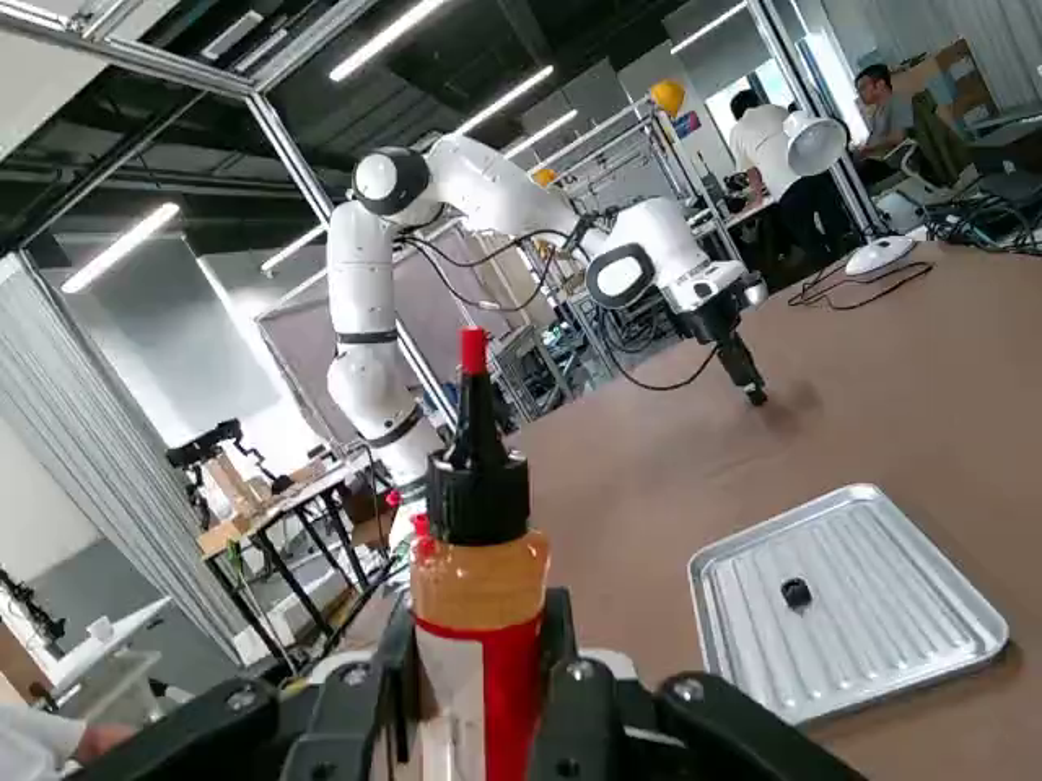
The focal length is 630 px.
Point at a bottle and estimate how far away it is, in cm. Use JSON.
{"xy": [479, 568], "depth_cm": 12.2}
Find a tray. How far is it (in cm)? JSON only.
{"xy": [891, 622], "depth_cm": 45.1}
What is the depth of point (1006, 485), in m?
0.523
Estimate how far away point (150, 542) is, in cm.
359.3
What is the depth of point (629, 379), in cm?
155.7
